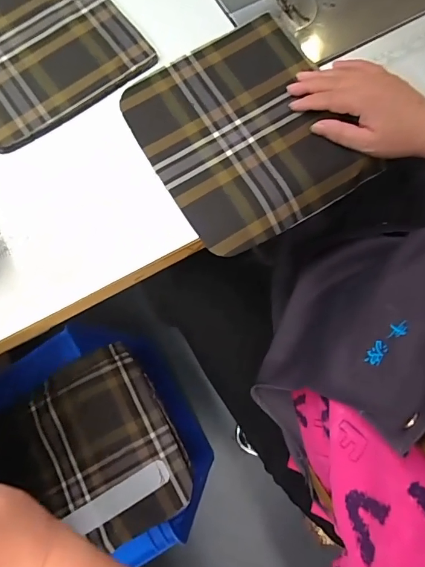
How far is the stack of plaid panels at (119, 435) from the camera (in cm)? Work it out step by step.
Edge pixels: (59, 370), (146, 531)
Physical span ~ 26.2 cm
Span in pixels = sqrt((146 - 59)**2 + (531 - 370)**2) = 183 px
Focal length ~ 400 px
Distance from the camera = focal length * physical span / span in pixels = 400 * 26.2 / 183 = 57.3 cm
